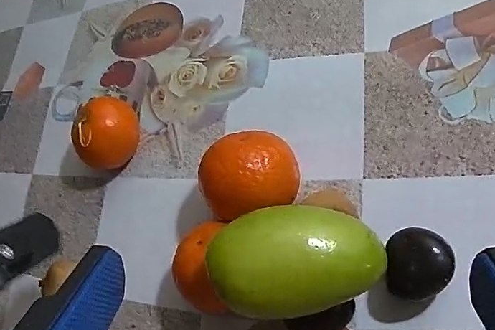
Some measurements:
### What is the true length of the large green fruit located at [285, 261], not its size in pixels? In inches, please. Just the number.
2.1

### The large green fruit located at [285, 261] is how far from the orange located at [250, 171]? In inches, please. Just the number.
1.9

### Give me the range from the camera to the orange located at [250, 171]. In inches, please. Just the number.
6.3

